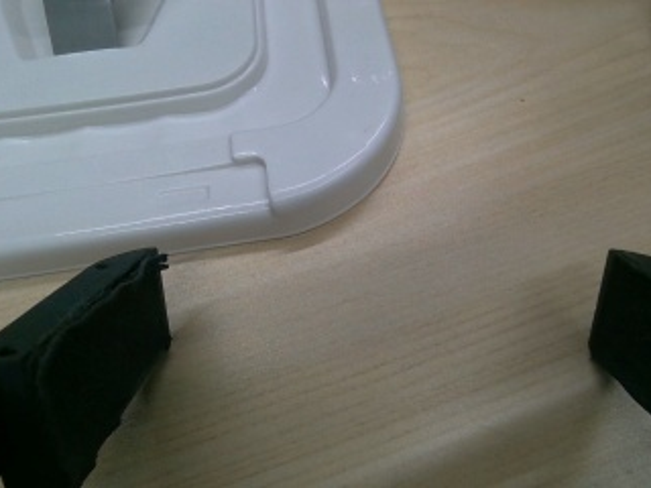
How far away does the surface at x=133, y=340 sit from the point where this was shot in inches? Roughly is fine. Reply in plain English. It's roughly 3 inches from the lens.
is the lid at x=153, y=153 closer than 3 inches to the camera no
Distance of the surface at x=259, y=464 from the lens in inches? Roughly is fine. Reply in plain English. It's about 3 inches away.
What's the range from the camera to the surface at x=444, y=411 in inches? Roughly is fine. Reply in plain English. 4 inches from the camera.
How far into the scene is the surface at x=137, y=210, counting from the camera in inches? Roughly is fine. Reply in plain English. Depth: 4 inches.
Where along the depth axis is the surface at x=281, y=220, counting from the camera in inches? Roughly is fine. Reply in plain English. Estimated at 4 inches.
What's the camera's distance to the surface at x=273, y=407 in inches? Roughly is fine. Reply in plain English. Roughly 4 inches from the viewpoint.
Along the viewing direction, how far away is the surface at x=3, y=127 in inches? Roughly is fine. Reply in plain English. 5 inches from the camera.
